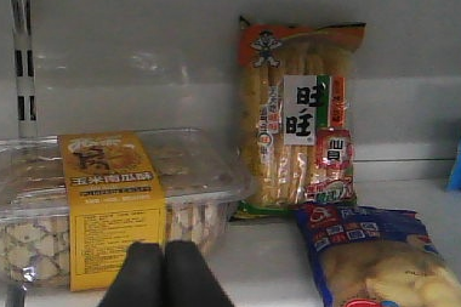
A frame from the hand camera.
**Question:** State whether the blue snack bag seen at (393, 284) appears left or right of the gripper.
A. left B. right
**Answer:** B

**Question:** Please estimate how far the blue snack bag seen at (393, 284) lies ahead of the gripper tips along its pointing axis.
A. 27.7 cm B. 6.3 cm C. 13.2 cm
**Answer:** A

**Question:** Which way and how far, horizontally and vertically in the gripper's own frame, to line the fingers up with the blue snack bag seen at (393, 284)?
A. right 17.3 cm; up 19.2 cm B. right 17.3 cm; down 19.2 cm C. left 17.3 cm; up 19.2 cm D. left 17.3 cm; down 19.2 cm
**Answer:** B

